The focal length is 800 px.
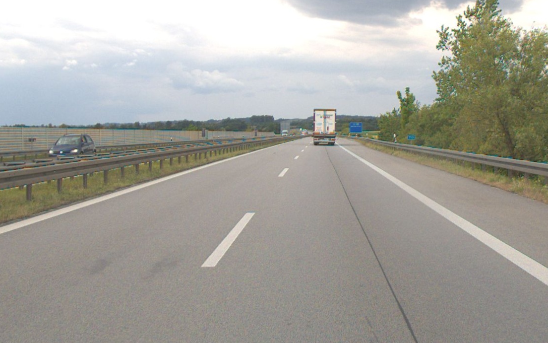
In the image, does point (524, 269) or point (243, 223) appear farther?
point (243, 223)

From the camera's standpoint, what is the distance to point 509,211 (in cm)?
1525

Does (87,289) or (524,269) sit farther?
(524,269)

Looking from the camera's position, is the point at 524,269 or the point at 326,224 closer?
the point at 524,269

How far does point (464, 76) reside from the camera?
38153mm

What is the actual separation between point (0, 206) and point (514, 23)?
28844mm

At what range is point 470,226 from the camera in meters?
12.8

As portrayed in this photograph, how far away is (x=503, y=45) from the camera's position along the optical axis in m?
36.8

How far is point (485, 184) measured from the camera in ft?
75.0

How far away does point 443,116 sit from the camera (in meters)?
48.9

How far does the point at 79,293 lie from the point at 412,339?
338 cm

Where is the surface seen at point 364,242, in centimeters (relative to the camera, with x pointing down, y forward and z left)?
(93, 1101, -125)

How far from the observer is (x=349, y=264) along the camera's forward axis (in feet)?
29.7

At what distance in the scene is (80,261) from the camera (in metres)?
9.41

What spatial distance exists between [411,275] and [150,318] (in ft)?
10.0

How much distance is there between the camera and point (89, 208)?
16048 mm

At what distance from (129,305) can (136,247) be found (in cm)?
356

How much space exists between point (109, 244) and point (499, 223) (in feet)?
21.1

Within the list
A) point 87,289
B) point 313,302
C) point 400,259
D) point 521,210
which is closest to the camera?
point 313,302

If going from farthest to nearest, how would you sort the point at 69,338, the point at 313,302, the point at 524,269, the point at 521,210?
the point at 521,210, the point at 524,269, the point at 313,302, the point at 69,338

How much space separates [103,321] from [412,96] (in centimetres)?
6949

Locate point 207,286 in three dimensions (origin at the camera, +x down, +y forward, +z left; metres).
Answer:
(1.07, 7.96, 0.65)

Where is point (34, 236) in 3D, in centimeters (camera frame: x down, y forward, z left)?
(86, 1163, 337)
